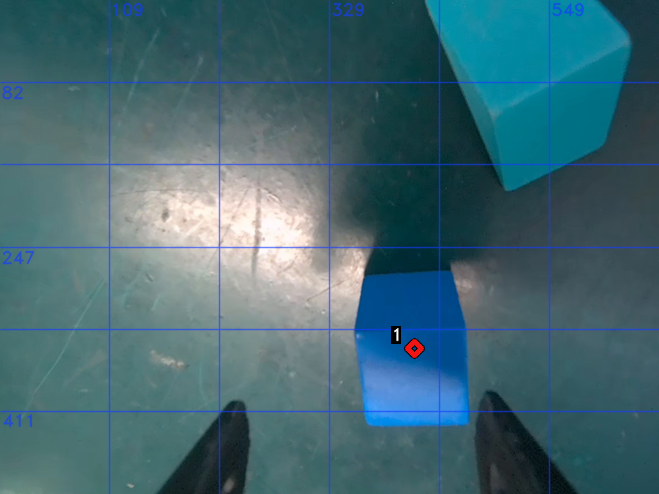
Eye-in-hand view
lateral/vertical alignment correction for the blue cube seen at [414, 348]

1.8 cm to the right / 0.9 cm up.

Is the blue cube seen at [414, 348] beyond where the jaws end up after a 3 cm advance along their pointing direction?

No.

